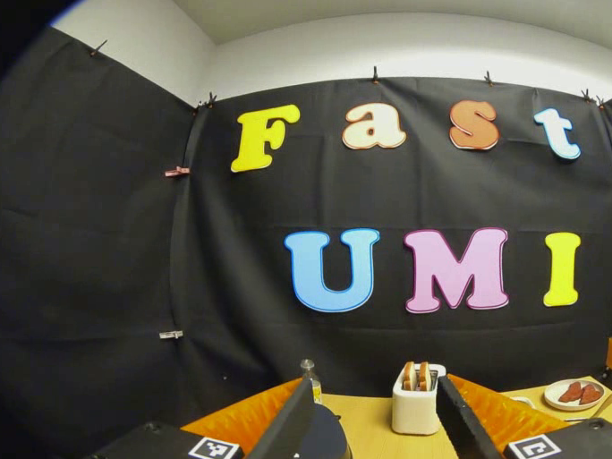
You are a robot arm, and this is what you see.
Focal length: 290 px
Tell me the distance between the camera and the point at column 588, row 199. 70 cm.
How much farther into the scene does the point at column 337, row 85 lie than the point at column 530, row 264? 39 cm.
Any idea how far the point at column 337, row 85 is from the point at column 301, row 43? 51 cm.
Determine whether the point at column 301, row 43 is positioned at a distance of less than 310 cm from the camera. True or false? True.
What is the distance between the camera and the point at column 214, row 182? 124 cm.
